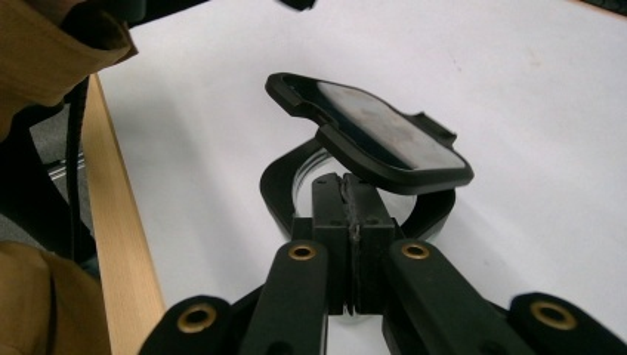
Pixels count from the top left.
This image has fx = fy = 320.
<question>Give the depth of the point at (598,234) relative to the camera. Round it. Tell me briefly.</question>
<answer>It's about 0.20 meters away.</answer>
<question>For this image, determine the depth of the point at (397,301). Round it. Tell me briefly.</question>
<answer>It's roughly 0.07 meters from the lens.</answer>
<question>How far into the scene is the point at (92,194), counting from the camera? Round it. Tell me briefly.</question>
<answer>Roughly 0.26 meters.</answer>
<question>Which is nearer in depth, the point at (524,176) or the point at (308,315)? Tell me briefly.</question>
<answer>Closer: the point at (308,315)</answer>
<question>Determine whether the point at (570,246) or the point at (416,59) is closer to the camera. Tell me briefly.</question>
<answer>The point at (570,246) is in front.</answer>
